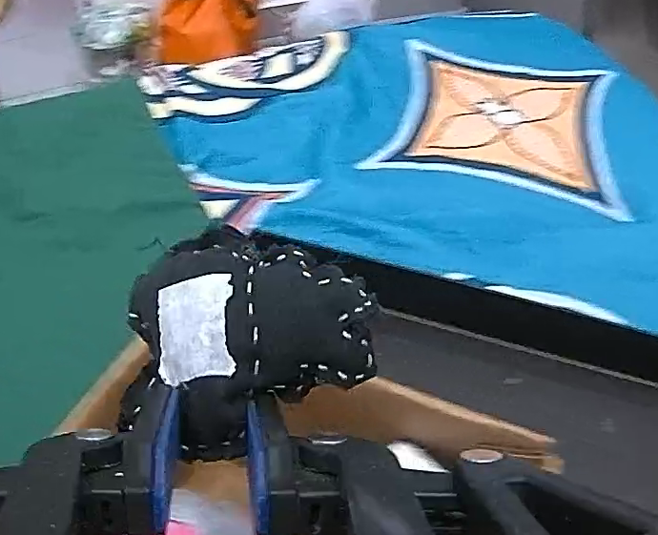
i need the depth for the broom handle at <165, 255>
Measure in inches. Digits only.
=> broom handle not found
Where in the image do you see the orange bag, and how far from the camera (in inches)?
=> <208, 5>, 50.3 inches
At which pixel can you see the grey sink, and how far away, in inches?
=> grey sink not visible
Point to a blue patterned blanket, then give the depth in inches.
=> <529, 147>, 19.8 inches
